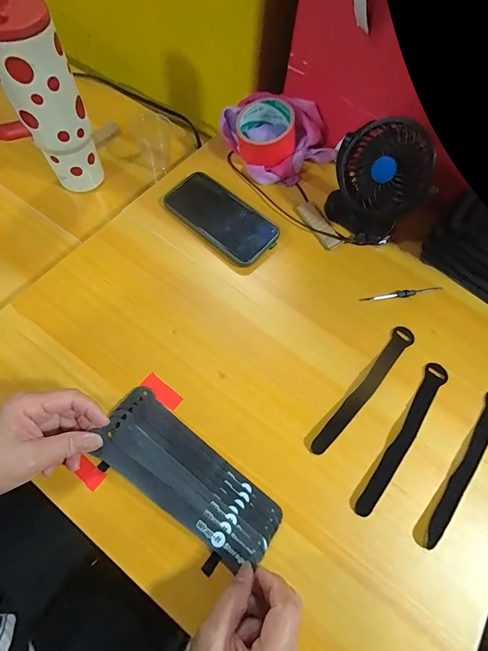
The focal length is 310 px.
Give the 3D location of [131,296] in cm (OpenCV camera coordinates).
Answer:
(-14.5, -3.7, 40.4)

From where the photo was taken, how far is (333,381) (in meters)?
0.369

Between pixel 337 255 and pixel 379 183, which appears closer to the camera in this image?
pixel 379 183

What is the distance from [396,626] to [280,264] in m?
0.395

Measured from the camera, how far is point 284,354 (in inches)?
15.00

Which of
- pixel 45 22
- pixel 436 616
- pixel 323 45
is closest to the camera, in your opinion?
pixel 436 616

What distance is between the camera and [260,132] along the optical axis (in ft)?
1.648

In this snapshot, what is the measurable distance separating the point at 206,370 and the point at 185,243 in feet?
0.599

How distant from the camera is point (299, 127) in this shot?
1.660 feet

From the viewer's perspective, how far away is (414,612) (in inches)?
11.29

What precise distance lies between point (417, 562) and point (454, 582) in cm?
3.6

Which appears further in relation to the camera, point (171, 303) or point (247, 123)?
point (247, 123)

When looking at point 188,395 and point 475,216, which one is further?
point 475,216

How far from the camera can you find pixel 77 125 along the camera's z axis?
42.5 cm

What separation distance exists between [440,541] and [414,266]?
13.05 inches

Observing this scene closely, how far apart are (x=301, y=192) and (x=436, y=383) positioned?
0.331 meters

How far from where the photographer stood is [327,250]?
445 mm

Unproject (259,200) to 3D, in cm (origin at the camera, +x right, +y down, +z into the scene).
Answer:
(2.3, -19.3, 48.2)

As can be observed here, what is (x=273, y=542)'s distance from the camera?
0.297 meters

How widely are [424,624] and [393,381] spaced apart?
0.223 m

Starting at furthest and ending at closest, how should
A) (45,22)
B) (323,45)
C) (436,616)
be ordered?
(323,45), (45,22), (436,616)

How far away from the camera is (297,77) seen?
1.626 feet

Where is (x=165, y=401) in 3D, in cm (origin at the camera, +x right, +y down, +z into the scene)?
(-8.7, 8.4, 34.7)
